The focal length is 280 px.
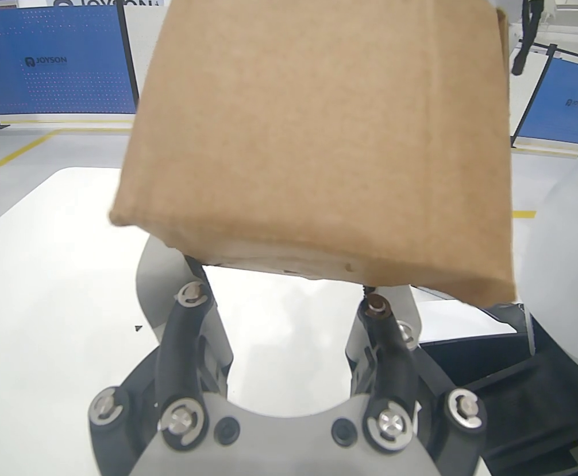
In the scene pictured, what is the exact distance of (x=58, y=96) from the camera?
100.34 inches

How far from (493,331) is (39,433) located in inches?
32.10

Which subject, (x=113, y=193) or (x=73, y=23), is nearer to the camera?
(x=113, y=193)

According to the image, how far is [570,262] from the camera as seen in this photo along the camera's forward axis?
0.892ft

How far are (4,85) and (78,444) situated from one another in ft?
12.412

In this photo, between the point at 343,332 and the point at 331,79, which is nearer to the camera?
the point at 331,79

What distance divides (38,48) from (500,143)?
11.961 feet

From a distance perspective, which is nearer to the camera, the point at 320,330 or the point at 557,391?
the point at 320,330

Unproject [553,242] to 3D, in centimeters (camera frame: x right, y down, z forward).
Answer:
(29.7, 0.5, 29.4)

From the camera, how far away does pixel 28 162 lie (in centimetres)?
199.7

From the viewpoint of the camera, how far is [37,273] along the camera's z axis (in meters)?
0.337

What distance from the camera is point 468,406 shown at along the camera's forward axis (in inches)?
2.65

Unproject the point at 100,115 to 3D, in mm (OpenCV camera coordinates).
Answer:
(-1920, -1248, 2705)

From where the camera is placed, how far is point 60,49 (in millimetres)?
2322

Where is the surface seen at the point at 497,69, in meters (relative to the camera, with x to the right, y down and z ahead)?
(0.052, -0.042, 0.066)

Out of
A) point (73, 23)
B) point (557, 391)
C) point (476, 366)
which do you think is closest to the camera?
point (557, 391)

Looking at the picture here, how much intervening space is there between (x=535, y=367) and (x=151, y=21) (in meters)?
3.271

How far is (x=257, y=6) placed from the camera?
60mm

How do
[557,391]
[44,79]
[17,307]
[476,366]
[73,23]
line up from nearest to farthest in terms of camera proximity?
[17,307] → [557,391] → [476,366] → [73,23] → [44,79]

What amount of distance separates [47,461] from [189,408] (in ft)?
0.802

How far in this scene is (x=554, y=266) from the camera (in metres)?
0.295

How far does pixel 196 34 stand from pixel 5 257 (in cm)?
47.7

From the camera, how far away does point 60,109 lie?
2.618 m
